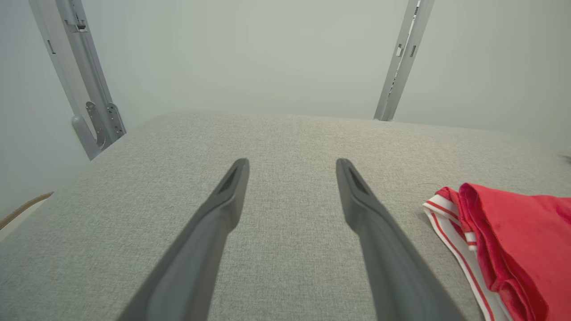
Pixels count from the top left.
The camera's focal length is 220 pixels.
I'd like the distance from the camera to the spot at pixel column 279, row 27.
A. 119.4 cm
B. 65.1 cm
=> B. 65.1 cm
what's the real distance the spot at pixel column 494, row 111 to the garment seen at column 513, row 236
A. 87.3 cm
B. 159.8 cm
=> A. 87.3 cm
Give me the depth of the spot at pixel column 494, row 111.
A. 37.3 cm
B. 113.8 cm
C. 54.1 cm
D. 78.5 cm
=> D. 78.5 cm
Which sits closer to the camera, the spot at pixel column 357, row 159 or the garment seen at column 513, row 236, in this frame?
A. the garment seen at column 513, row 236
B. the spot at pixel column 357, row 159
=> A. the garment seen at column 513, row 236
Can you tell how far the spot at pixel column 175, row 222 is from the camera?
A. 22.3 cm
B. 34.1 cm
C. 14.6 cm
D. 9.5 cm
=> A. 22.3 cm
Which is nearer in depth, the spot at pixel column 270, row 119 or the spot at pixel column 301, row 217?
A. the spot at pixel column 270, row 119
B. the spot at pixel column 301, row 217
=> B. the spot at pixel column 301, row 217
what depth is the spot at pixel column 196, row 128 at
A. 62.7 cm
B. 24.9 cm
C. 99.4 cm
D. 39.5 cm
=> D. 39.5 cm
